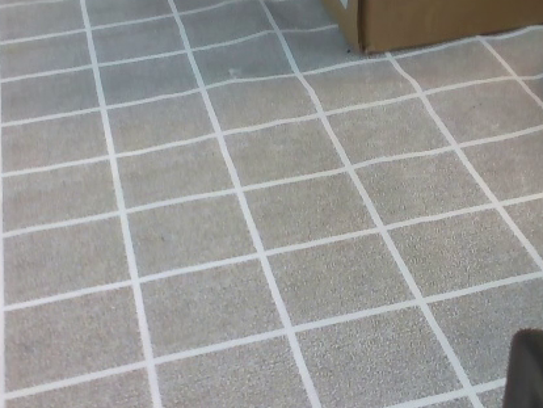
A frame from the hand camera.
Question: Who's closer to the camera, the spot at pixel [207, 396] or the spot at pixel [11, 50]?
Answer: The spot at pixel [207, 396].

Question: Assess if the spot at pixel [99, 15] is at a larger distance from the camera than the spot at pixel [60, 134]. Write 1 for yes and 0 for no.
Answer: 1

Question: Find the distance between the spot at pixel [386, 172] and the camera. No need to be exact.
Answer: 13 inches.

Question: Quick check: how far is the spot at pixel [207, 396] from the spot at pixel [11, 50]? No need to be exact.
Answer: 10 inches.

Question: What is the distance between the camera and the spot at pixel [63, 51]? No need to be exact.
Answer: 17 inches.

